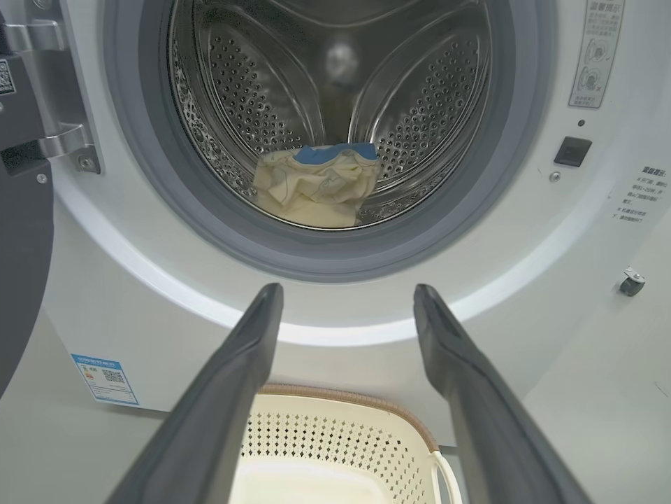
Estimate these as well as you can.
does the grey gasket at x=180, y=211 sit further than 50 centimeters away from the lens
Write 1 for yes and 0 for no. 0
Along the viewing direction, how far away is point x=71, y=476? 45.1 centimeters.
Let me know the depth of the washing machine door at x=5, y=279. The washing machine door at x=5, y=279 sits about 24.0 centimeters away.
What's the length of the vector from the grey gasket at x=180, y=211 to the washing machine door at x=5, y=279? 13.3 centimeters or so.
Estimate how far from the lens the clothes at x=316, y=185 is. It's 44.4 centimeters away.
